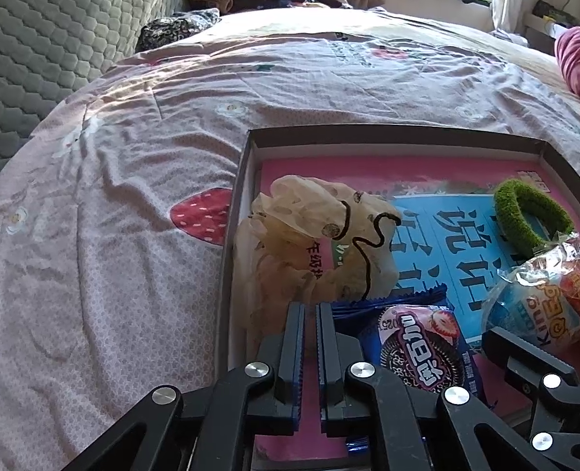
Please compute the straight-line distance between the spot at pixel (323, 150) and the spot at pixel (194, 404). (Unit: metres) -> As the crow flies, the spot at pixel (323, 150) to the spot at pixel (194, 404) is 0.210 m.
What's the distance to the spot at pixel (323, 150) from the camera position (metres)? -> From where the picture was taken, the spot at pixel (323, 150) is about 0.237 m away.
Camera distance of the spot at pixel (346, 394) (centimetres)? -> The distance between the lens and the spot at pixel (346, 394) is 7.4 cm.
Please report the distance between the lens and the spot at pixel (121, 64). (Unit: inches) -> The spot at pixel (121, 64) appears at a camera distance of 19.5 in.
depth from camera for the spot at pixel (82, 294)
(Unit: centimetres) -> The spot at pixel (82, 294) lies at roughly 16.7 cm from the camera.
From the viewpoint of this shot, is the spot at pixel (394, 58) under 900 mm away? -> yes
